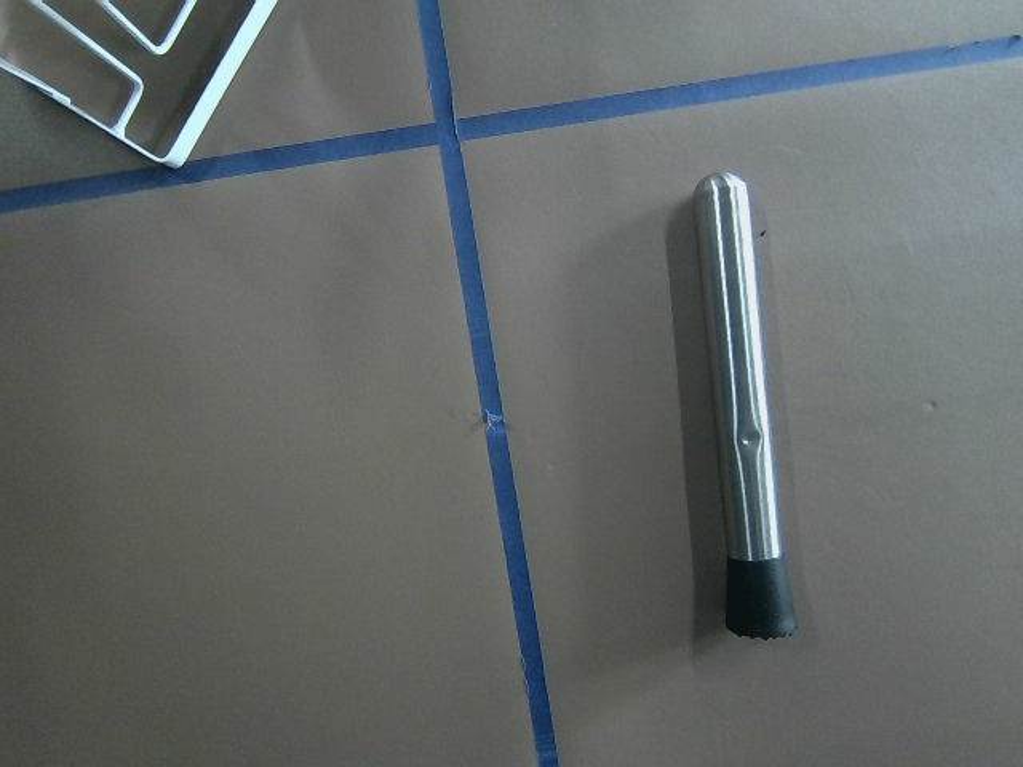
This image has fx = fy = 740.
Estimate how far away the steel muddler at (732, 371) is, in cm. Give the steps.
Real size ~ 21.2 cm
Endpoints: (711, 174), (762, 638)
Size in pixels = sqrt((762 - 711)**2 + (638 - 174)**2) = 467 px
Depth = focal length * real size / size in pixels = 740 * 21.2 / 467 = 33.6 cm
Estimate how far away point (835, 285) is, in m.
0.346
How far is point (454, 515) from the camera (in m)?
0.350
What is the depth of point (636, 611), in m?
0.354
